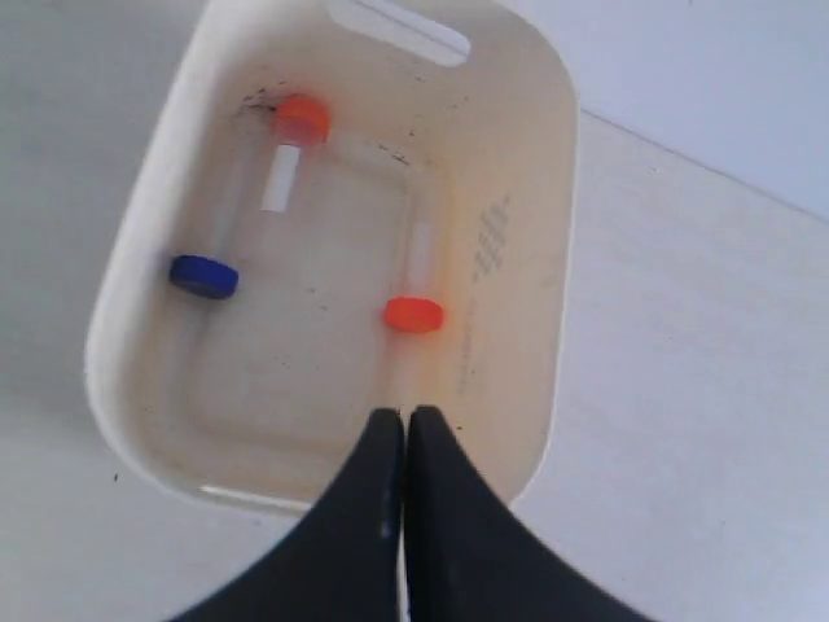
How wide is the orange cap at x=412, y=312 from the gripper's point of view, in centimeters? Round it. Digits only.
2
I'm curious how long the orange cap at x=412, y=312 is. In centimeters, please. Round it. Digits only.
4
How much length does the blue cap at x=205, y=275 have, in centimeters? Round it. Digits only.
4
